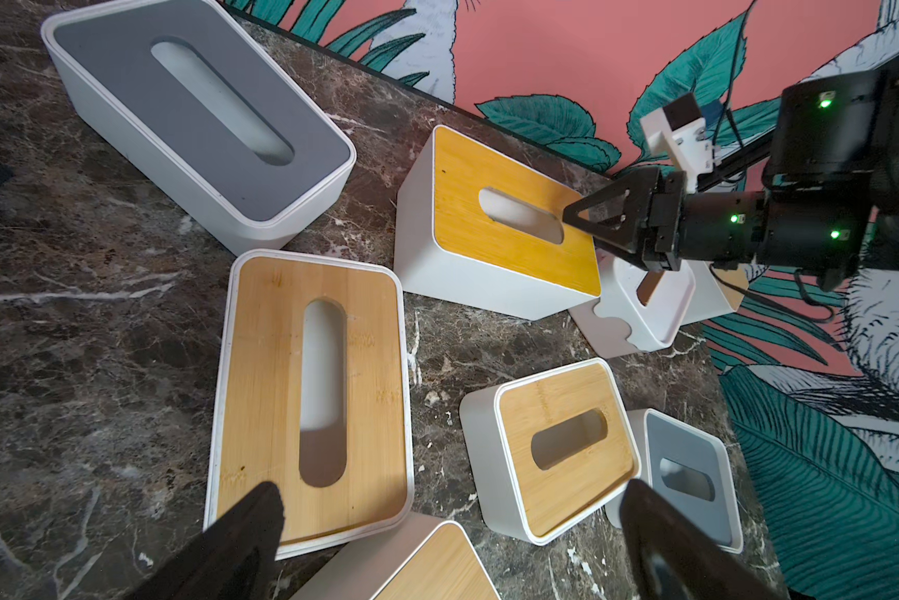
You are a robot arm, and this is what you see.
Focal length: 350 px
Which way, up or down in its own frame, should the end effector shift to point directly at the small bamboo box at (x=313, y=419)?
down

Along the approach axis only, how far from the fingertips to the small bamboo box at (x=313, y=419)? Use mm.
about 118 mm

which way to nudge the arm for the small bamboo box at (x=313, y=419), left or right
left

